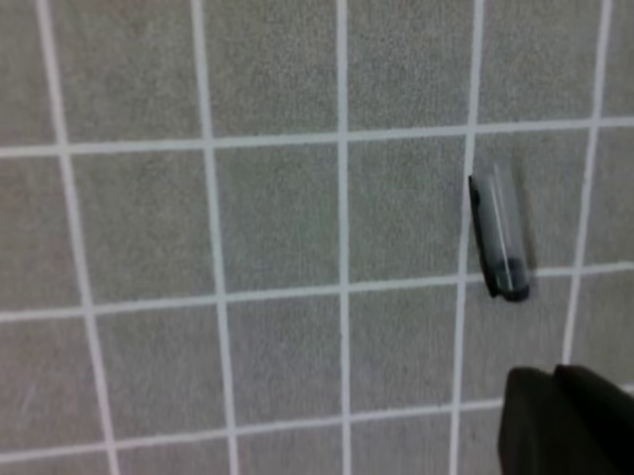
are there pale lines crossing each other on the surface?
Yes, white lines cross to form a grid.
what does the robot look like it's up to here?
It seems to be moving in to pick up a small dark object from a gridded surface.
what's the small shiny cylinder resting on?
a grey surface with white grid lines
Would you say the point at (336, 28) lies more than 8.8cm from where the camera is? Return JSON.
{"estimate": true}
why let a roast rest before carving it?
Resting helps the meat hold on to its juices when it's cut.
